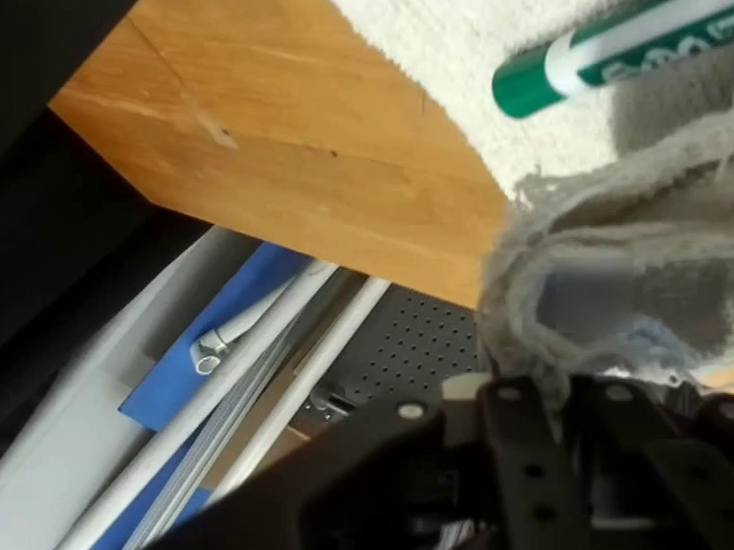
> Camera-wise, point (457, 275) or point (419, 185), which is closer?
Point (419, 185).
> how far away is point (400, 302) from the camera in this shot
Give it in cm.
121.0 centimeters.
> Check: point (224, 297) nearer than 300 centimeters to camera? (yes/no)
Yes.
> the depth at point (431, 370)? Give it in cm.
112.4 centimeters.
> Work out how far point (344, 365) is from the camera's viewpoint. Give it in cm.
118.4 centimeters.
